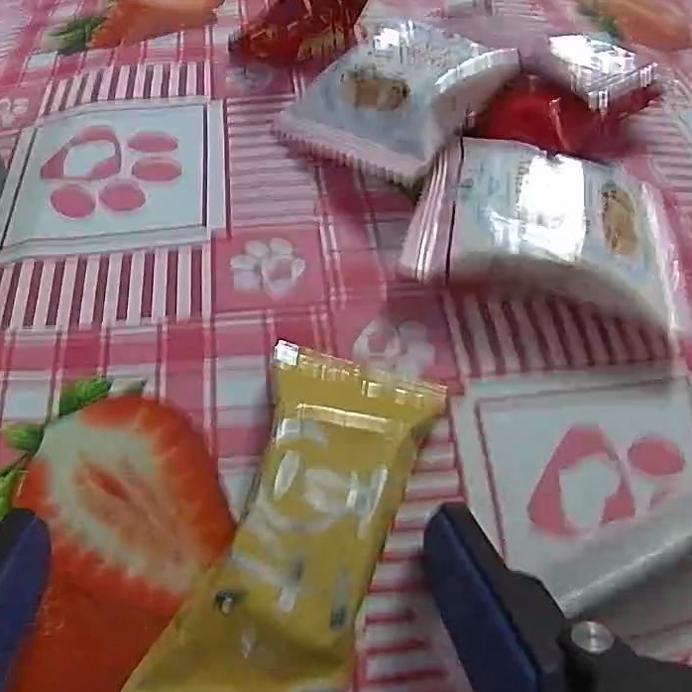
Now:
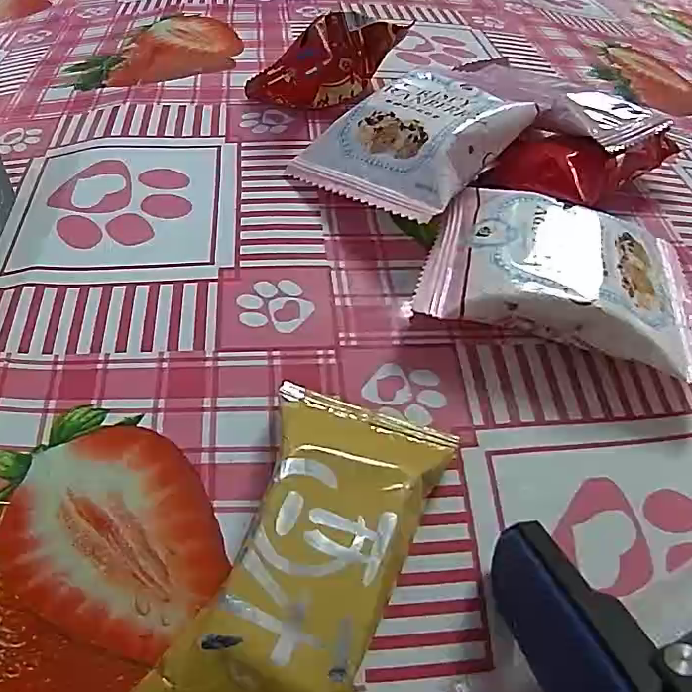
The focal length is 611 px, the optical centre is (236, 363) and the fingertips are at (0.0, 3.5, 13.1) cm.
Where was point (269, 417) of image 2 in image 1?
[266, 376]
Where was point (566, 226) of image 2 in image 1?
[549, 179]
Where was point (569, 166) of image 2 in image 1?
[552, 113]
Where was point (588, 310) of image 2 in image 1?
[571, 265]
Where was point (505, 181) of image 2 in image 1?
[489, 130]
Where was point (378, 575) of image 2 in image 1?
[372, 527]
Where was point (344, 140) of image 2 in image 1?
[328, 95]
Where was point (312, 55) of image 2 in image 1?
[292, 11]
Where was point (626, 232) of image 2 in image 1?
[610, 180]
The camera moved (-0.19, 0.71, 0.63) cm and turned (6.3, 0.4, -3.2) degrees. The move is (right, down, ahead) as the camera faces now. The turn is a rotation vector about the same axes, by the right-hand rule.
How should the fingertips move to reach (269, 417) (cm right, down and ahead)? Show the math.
Match in image 1: (266, 376)
Lens distortion: small
Corrected for the turn = (266, 376) rotated by (-6.3, -0.4, 3.2) degrees = (259, 445)
Parallax in y = 445 - 417 = 28 px
Pixels from centre = 445 - 363 = 82 px
Depth = (focal length × move down - pixels from centre × move ahead) / parallax = (611 × 0.71 - 82 × 0.63) / 28 = (433.81 - 51.66) / 28 = 382.15 / 28 = 13.6 cm
Right of the camera = (x - centre x) × depth / focal length = (269 - 236) × 13.6 / 611 = 0.7 cm
Down from the camera = (y - centre y) × depth / focal length = (417 - 363) × 13.6 / 611 = 1.2 cm
From the fingertips = (right, down, depth) - fingertips = (0.7, 1.2, 13.6) - (0.0, 3.5, 13.1) = (0.7, -2.3, 0.5) cm
Between the fingers? no
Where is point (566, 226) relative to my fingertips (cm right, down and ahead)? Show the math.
Match in image 1: (549, 179)
Lens distortion: too large to triangulate
Depth by eye ≈ 14.3 cm
Right of the camera ≈ 8.8 cm
Down from the camera ≈ -3.6 cm
From the fingertips = (right, down, depth) - fingertips = (8.8, -3.6, 14.3) - (0.0, 3.5, 13.1) = (8.8, -7.1, 1.2) cm
Between the fingers? no
